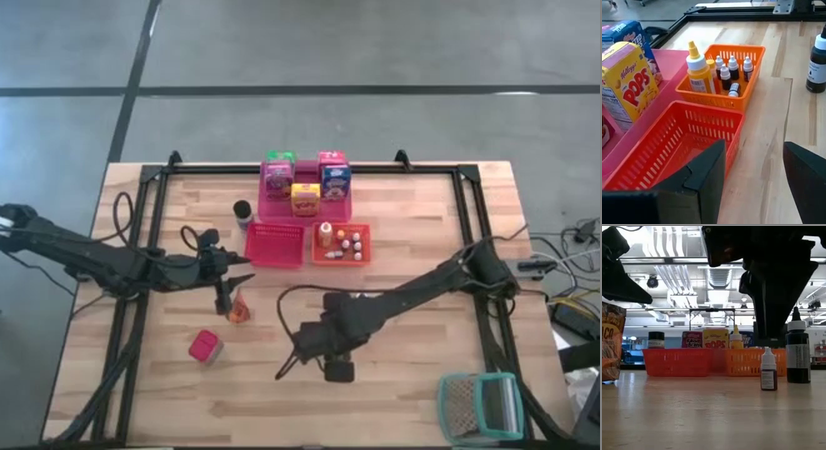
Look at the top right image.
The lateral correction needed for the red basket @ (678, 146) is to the left.
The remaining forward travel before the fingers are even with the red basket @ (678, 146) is 17 cm.
